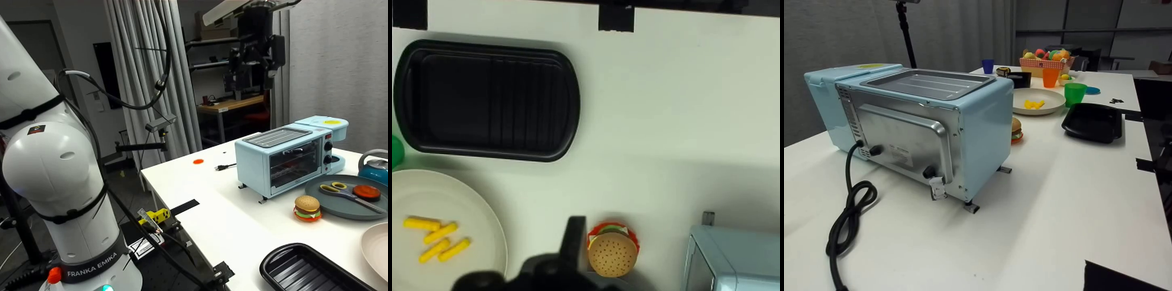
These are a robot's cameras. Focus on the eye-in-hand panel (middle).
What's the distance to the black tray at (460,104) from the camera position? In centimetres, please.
55.9
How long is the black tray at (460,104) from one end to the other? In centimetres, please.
25.9
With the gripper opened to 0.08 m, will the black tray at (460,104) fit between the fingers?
no
